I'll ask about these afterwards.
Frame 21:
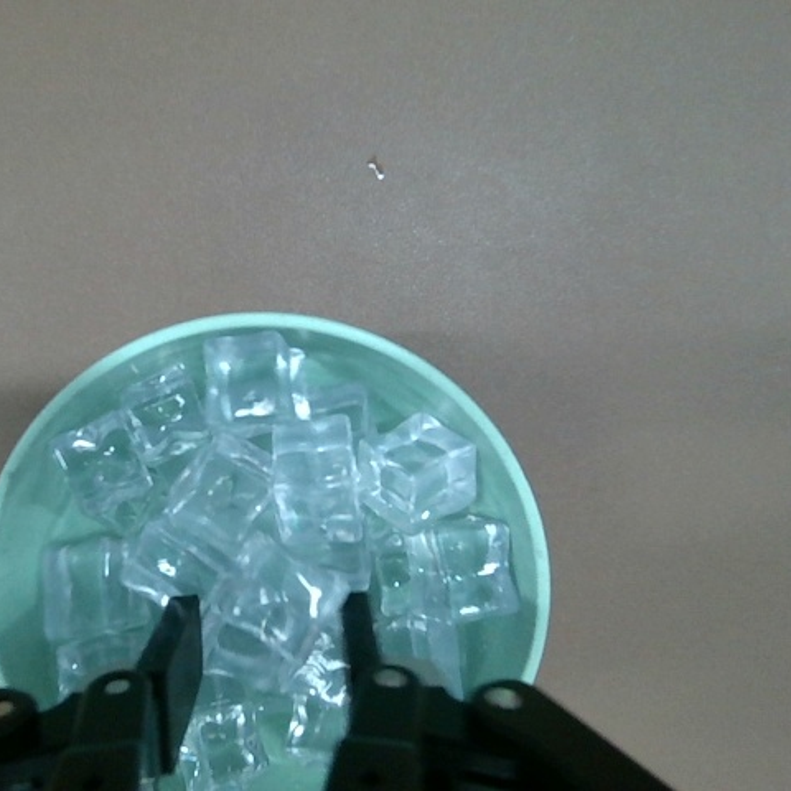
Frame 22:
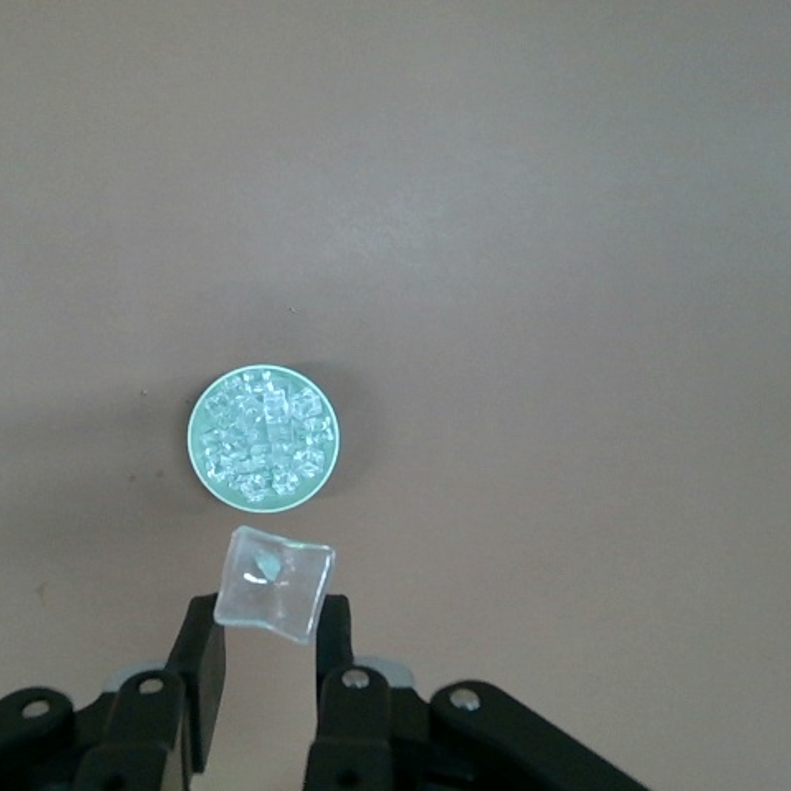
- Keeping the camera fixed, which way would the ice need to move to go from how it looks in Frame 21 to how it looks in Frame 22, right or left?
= left
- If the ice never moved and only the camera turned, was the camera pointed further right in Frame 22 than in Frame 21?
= yes
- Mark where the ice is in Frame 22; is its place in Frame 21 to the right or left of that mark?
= right
